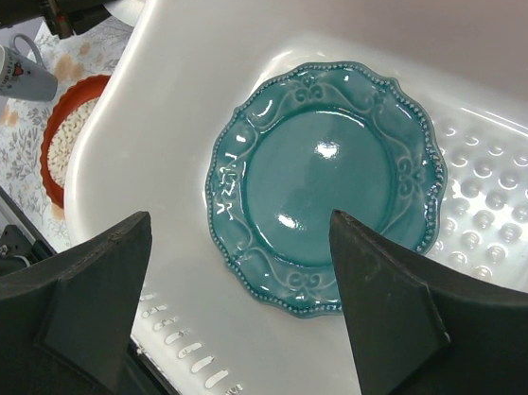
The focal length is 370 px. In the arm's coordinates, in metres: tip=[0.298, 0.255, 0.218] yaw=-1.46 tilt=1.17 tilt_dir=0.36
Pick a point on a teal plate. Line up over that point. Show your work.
Teal plate: pixel (324, 182)
Spot straight below the gripper: (347, 239)
Error right in the image ≈ -0.017 m
Error up in the image ≈ 0.046 m
Image right, in the arm's axes = (cos(yaw), sin(yaw)) = (cos(-1.46), sin(-1.46)) = (0.111, -0.994)
Image up, in the arm's axes = (-sin(yaw), cos(yaw)) = (0.994, 0.111)
Move = error right × image right + error up × image up = -0.017 × (0.111, -0.994) + 0.046 × (0.994, 0.111) = (0.044, 0.022) m
Goal = tip + move = (0.298, 0.255) + (0.044, 0.022) = (0.342, 0.277) m
Length of the move = √(0.044² + 0.022²) = 0.049 m
Lined up before moving (within 0.02 m)? 0.049 ≥ 0.02, so no
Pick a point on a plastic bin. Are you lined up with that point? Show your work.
Plastic bin: pixel (225, 26)
Spot straight below the gripper: (347, 239)
Error right in the image ≈ -0.082 m
Error up in the image ≈ 0.182 m
Image right, in the arm's axes = (cos(yaw), sin(yaw)) = (cos(-1.46), sin(-1.46)) = (0.111, -0.994)
Image up, in the arm's axes = (-sin(yaw), cos(yaw)) = (0.994, 0.111)
Move = error right × image right + error up × image up = -0.082 × (0.111, -0.994) + 0.182 × (0.994, 0.111) = (0.172, 0.102) m
Goal = tip + move = (0.298, 0.255) + (0.172, 0.102) = (0.470, 0.357) m
Length of the move = √(0.172² + 0.102²) = 0.200 m
Lined up (within 0.02 m)? 0.200 ≥ 0.02, so no
